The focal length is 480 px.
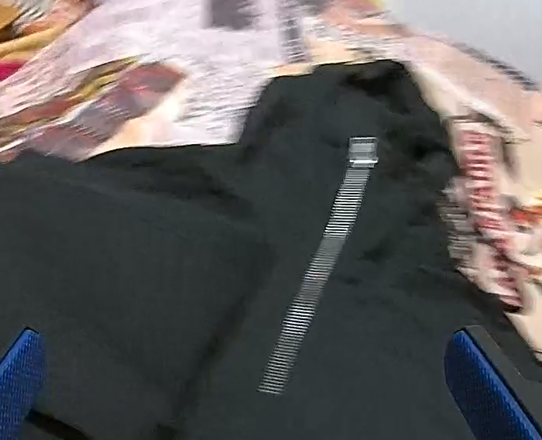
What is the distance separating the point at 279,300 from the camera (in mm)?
321

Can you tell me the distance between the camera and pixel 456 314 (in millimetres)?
359

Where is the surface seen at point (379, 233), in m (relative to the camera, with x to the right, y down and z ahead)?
(0.085, 0.011, 0.369)

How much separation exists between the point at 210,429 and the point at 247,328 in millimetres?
74

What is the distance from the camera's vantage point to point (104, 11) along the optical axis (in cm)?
53.7

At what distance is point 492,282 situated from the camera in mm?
459

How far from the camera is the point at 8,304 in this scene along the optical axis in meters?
0.25

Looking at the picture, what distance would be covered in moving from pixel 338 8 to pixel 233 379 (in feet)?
1.92

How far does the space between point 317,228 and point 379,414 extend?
14.3cm

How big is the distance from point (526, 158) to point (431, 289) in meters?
0.34

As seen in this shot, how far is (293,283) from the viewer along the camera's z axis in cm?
33.2

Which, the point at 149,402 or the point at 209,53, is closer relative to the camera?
the point at 149,402

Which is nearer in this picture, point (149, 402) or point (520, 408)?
point (520, 408)

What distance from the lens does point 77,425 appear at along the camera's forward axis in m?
0.22

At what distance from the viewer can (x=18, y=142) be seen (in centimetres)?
41.7

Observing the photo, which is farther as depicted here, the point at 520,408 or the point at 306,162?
the point at 306,162

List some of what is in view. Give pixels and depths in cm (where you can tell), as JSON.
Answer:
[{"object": "black hooded jacket", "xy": [177, 290]}, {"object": "folded-in sleeve", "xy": [70, 273]}, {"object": "zip", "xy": [318, 273], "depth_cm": 34.1}]

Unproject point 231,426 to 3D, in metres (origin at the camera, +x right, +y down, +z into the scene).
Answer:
(-0.021, 0.118, 0.255)
